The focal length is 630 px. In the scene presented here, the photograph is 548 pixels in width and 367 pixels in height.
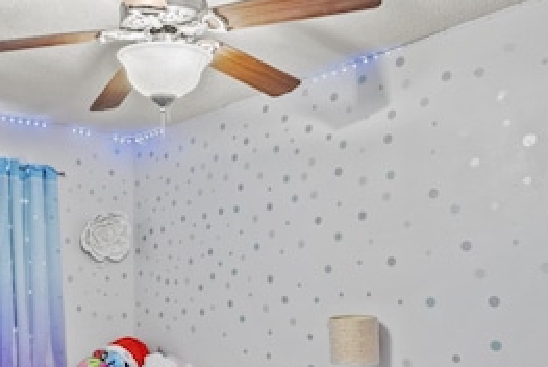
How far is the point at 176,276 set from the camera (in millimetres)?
3970

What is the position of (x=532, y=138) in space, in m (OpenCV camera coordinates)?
(0.92, -0.14, 2.69)

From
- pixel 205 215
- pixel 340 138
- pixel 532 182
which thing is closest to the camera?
pixel 532 182

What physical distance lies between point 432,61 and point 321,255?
3.22ft

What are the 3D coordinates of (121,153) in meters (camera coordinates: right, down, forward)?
(-1.06, -0.21, 4.36)

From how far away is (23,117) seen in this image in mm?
3780

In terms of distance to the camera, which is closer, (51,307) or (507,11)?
(507,11)

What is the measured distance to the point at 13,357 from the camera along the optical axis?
3.42 metres

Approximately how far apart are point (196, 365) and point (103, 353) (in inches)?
23.0

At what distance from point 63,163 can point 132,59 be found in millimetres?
2185

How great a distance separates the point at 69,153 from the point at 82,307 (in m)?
1.02

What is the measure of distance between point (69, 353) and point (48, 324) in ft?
1.02

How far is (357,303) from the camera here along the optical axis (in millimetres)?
3086

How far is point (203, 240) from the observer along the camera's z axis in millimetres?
3844

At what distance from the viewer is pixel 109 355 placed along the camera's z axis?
3.67 meters

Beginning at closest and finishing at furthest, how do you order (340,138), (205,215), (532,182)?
(532,182)
(340,138)
(205,215)

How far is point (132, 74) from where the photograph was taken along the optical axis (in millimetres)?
2042

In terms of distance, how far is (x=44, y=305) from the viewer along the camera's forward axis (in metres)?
3.62

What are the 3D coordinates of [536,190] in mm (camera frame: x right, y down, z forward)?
(935, 50, 2652)

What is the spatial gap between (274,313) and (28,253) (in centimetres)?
151

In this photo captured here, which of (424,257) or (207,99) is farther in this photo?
(207,99)

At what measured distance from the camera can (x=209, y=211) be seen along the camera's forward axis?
3839mm
